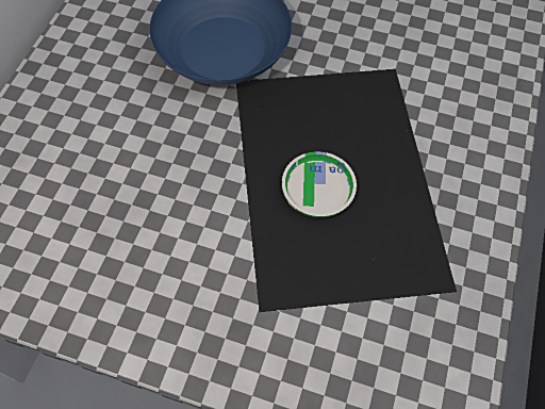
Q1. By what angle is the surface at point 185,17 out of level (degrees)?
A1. about 39°

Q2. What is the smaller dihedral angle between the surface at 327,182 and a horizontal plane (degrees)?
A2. about 0°

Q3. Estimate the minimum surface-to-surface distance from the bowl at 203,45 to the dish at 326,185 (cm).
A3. about 13 centimetres

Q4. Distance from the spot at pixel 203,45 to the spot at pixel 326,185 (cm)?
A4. about 29 centimetres

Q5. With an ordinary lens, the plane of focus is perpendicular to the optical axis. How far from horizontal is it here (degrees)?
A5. about 28°

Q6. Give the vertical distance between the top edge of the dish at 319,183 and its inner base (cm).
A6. about 1 centimetre

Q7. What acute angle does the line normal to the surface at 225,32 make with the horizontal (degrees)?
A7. about 90°

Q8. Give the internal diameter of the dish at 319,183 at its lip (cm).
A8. about 9 centimetres

